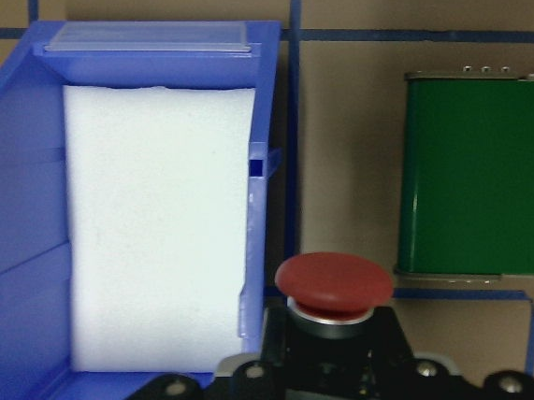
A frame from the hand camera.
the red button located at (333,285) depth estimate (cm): 14.5
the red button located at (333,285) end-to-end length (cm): 4.1
